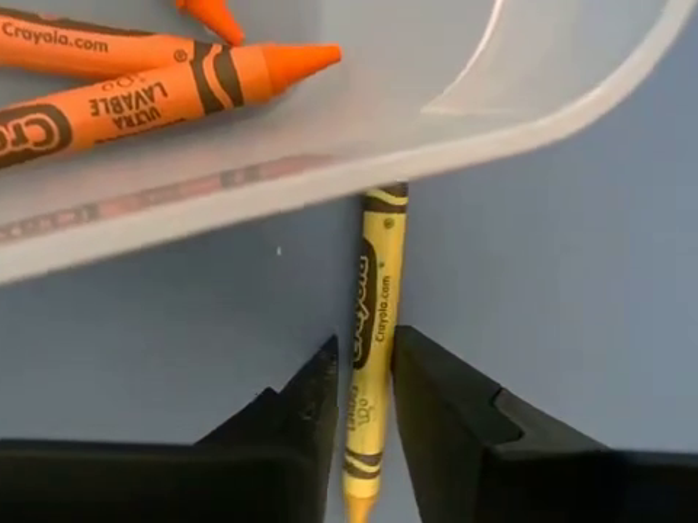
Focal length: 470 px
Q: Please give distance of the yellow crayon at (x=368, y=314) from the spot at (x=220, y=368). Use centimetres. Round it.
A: Around 3 cm.
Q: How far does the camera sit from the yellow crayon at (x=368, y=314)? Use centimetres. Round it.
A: Its depth is about 9 cm.
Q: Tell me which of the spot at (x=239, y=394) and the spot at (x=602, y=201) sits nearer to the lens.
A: It looks like the spot at (x=239, y=394) is nearer.
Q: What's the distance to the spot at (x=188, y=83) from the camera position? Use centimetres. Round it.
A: 7 cm from the camera.
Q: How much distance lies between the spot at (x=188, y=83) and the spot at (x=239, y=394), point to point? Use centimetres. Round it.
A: That's roughly 6 cm.
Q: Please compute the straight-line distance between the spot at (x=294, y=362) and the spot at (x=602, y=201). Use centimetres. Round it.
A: Around 8 cm.
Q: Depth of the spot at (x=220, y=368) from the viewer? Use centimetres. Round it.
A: About 9 cm from the camera.
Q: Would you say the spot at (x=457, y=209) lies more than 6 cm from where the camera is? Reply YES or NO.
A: YES.
